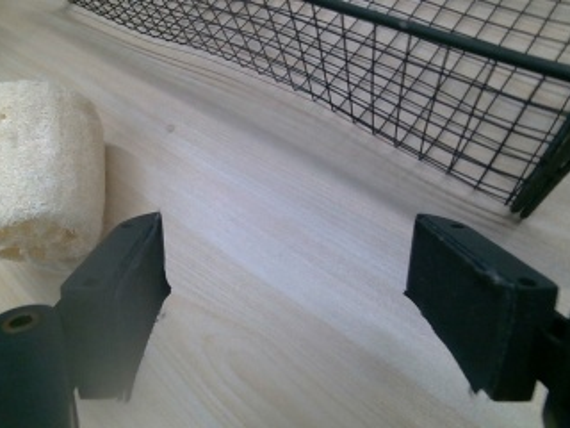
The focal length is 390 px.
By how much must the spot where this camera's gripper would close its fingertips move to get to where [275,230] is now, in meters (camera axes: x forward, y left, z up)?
(0.075, 0.004, -0.002)

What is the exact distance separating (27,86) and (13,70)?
5.84 inches

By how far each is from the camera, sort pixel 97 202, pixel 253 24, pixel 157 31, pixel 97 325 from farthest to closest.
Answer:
1. pixel 157 31
2. pixel 253 24
3. pixel 97 202
4. pixel 97 325

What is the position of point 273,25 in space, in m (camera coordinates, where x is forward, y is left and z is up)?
(0.230, 0.007, 0.112)

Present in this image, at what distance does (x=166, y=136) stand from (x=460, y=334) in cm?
19.1

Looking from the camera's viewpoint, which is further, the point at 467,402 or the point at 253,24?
the point at 253,24

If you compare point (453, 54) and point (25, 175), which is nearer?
point (25, 175)

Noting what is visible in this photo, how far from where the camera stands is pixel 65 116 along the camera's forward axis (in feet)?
0.60

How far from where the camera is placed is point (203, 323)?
0.17 m

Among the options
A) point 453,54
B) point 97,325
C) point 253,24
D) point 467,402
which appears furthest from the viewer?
point 253,24

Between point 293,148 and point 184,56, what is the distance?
0.11 meters

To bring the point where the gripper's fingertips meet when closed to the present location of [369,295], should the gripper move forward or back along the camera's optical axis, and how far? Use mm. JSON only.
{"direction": "forward", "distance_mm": 54}

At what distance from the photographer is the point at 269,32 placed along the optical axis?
0.24 meters

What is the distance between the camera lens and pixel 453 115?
193mm

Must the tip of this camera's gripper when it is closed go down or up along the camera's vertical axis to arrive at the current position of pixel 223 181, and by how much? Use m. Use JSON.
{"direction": "up", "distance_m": 0.024}

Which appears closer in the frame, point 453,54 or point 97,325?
point 97,325

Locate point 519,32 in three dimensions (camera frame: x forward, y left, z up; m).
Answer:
(0.205, -0.118, 0.091)

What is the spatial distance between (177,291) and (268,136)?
0.309 feet

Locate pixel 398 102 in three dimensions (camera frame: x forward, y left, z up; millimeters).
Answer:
(203, -57, 57)

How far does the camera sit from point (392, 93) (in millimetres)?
205

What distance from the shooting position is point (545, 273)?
158mm

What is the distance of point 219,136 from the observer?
217mm

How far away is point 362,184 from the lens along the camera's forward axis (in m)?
0.19

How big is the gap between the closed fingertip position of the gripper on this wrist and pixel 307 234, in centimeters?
7.2

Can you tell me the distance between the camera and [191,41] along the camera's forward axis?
25.5 cm

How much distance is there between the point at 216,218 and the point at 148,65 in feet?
0.43

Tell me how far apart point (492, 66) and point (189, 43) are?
18.0cm
